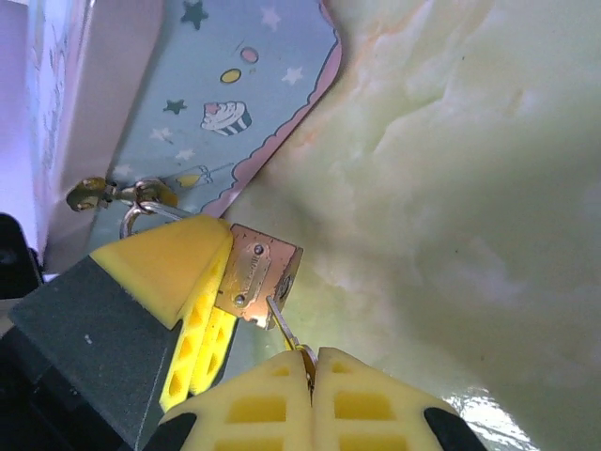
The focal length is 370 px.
From the camera, how far is the spot at pixel <384, 379>? (Unit: cm) No need to be exact. Digits only. 7
What's the depth to the key at <283, 325>? (Unit: cm) No need to be exact. Digits only. 11
Tell me the distance from the camera to the padlock at <260, 274>. (Unit: cm) No need to be exact. Digits only. 12
How far is the spot at pixel <239, 156> beyond the spot at pixel <73, 268> as seen from the camera? (Unit: cm) No need to be exact. Digits only. 4
what depth is the spot at pixel <559, 321> at
(Unit: cm) No need to be exact. Digits only. 8
Depth comparison between the spot at pixel <254, 370> and the spot at pixel <159, 329>: which is farther? spot at pixel <159, 329>
